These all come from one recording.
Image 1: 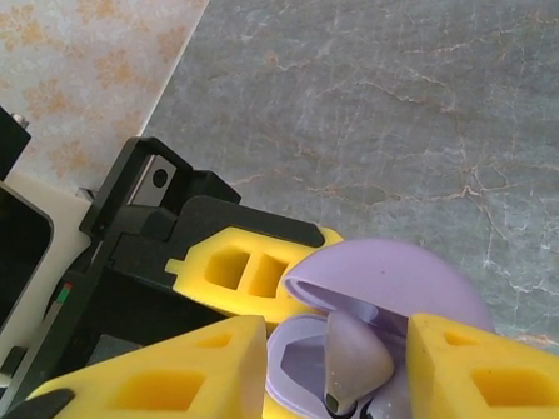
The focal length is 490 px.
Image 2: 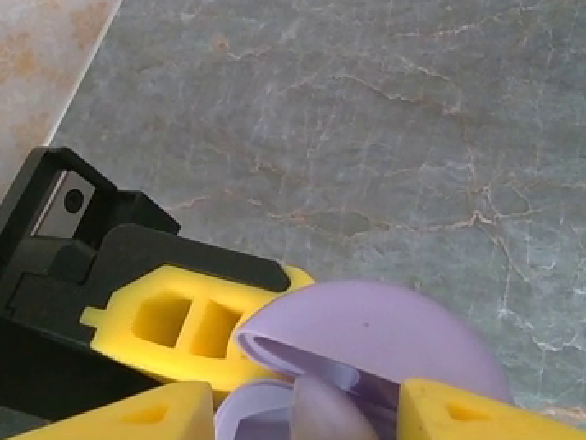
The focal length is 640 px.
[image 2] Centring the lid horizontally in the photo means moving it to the left.
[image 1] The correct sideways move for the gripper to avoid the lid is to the left.
